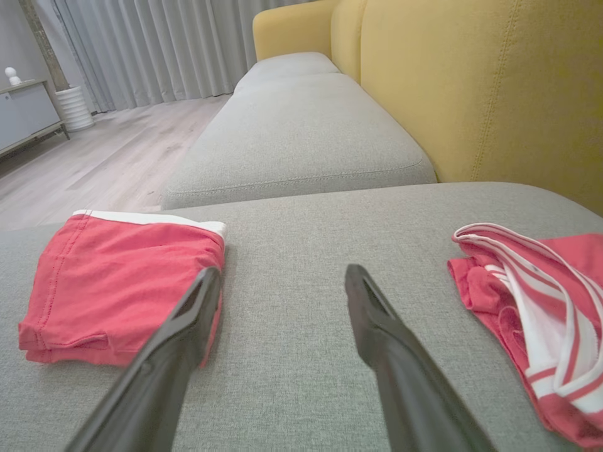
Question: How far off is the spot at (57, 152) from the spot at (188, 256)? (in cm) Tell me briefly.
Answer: ~277.8 centimetres

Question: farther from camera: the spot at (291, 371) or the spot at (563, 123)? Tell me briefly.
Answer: The spot at (563, 123), by depth.

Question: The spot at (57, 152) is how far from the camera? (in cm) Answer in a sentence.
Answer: I'd estimate 228.7 centimetres.

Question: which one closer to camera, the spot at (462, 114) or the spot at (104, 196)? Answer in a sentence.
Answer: The spot at (462, 114) is nearer.

